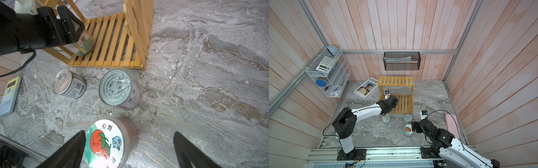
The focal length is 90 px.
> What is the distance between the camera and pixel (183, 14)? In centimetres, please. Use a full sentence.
The scene depth at pixel (183, 14) is 28.8cm.
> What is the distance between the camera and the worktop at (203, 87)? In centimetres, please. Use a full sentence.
The scene depth at the worktop at (203, 87) is 21.3cm.
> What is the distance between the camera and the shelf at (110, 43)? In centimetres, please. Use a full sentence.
The scene depth at the shelf at (110, 43) is 34.0cm.
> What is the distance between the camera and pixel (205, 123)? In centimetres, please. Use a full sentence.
The scene depth at pixel (205, 123) is 19.3cm.
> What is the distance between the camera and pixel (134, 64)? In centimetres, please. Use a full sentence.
The scene depth at pixel (134, 64) is 26.4cm.
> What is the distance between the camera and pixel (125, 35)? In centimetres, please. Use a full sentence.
The scene depth at pixel (125, 35) is 30.9cm.
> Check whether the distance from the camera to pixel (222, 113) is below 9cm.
no
